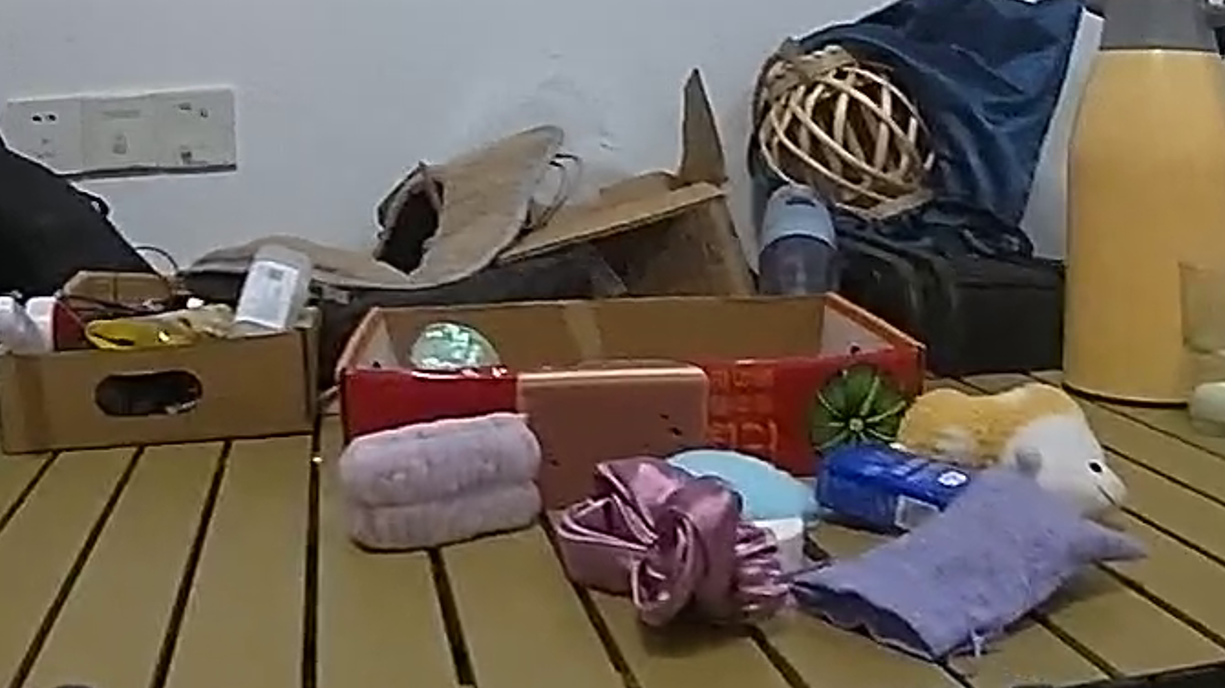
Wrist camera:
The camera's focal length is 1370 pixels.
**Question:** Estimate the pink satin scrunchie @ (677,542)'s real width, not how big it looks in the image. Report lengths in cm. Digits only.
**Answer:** 6.0

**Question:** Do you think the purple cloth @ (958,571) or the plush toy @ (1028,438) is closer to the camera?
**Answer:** purple cloth

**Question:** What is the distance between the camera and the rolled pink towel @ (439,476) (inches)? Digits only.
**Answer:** 25.1

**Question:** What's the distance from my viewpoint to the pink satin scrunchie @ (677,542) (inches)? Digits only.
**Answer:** 20.5

